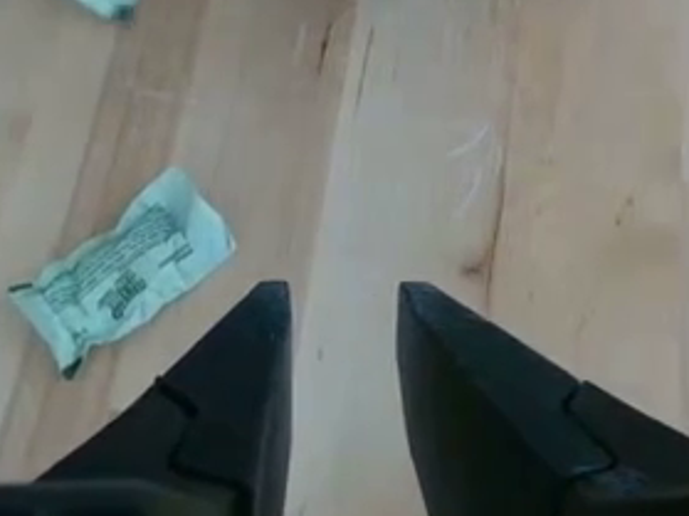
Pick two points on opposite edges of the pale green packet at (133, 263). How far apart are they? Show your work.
True size ≈ 5.3 cm
Edges: (39, 336), (208, 207)
Apparent size = √((208 - 39)² + (336 - 207)²) = 213 px
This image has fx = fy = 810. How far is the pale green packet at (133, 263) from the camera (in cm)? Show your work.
Distance from the camera = focal length · true size / apparent size = 810 · 5.3 / 213 = 20.2 cm
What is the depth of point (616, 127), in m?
0.211
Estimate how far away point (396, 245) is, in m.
0.206
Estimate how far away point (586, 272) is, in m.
0.197
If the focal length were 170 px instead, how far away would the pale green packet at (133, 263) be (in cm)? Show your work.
Distance from the camera = focal length · true size / apparent size = 170 · 5.3 / 213 = 4.2 cm
